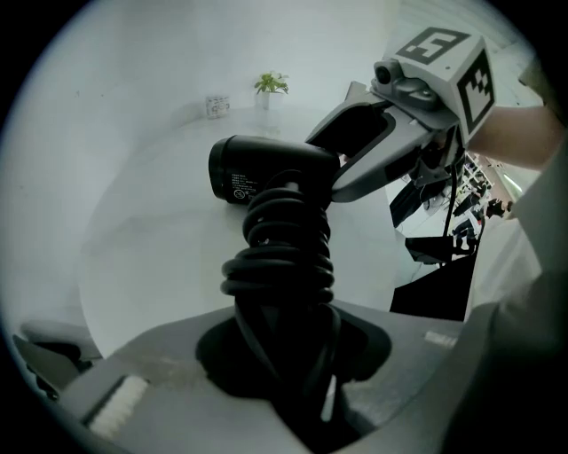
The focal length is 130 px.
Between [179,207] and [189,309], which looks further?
[179,207]

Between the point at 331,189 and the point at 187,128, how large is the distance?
433mm

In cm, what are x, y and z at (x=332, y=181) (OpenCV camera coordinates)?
(4.0, -4.4, 11.2)

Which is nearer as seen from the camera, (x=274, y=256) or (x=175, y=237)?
(x=274, y=256)

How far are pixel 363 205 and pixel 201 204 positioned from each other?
0.803ft

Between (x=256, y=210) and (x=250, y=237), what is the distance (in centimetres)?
2.1

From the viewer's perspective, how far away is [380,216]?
0.194m

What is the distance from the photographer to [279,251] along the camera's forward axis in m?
0.082

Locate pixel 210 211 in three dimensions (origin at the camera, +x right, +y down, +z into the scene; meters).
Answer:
(-0.101, -0.025, 0.163)

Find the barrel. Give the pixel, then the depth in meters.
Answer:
(262,168), 0.119 meters

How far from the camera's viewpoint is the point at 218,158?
0.118 metres

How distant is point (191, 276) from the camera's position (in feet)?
0.410

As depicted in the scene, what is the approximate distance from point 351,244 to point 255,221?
130 mm

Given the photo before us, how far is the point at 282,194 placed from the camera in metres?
0.102

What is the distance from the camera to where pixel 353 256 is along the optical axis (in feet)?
0.520

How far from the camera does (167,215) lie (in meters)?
0.149

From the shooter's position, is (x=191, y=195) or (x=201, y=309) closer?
(x=201, y=309)

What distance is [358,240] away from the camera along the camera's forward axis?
169 millimetres
